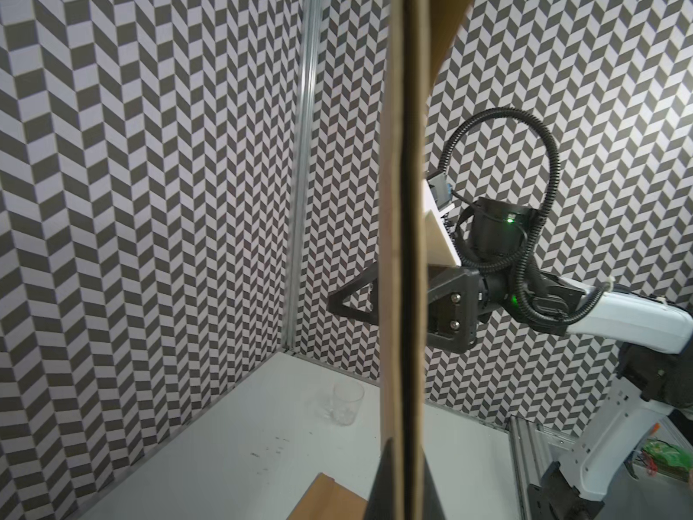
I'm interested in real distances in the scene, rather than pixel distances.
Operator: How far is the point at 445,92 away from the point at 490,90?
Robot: About 0.094 m.
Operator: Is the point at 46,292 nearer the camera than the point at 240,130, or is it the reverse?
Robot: The point at 46,292.
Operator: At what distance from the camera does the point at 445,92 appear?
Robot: About 0.631 m.
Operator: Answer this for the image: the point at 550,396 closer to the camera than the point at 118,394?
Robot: No.
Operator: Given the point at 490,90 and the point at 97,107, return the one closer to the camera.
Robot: The point at 97,107.
